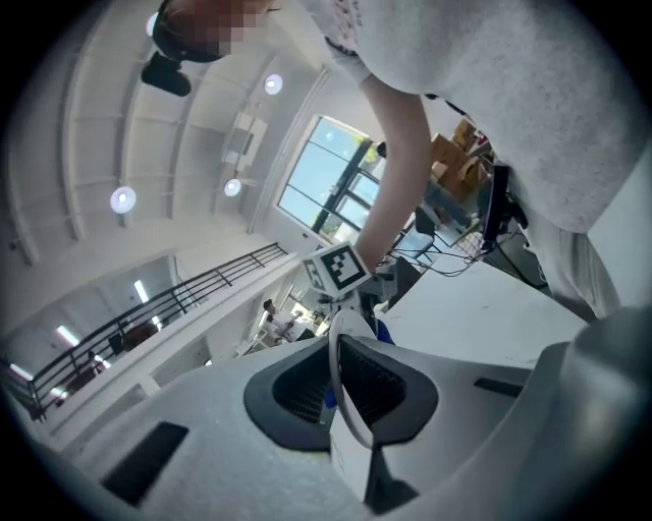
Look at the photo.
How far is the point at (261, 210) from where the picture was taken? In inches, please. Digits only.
210.3
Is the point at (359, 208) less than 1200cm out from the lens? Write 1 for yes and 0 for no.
1
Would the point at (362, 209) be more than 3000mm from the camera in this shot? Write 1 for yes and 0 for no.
1
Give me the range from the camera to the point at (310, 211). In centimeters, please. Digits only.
532.2
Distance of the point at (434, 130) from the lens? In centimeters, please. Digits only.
303.0
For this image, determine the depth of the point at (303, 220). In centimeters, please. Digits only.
554.0
